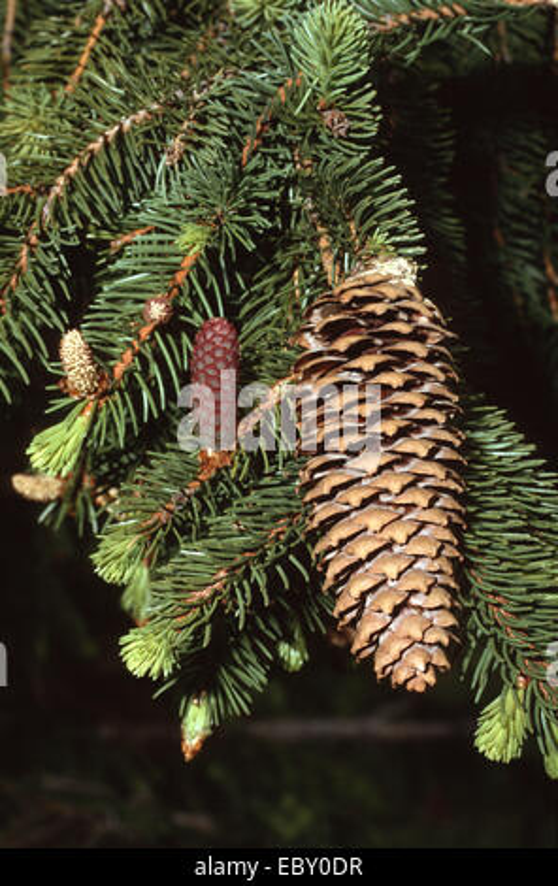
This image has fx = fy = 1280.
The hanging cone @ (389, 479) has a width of 4.7 centimeters.
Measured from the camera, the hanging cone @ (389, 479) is 37.3 centimeters away.
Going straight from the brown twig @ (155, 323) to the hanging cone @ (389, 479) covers 8.8 centimeters.
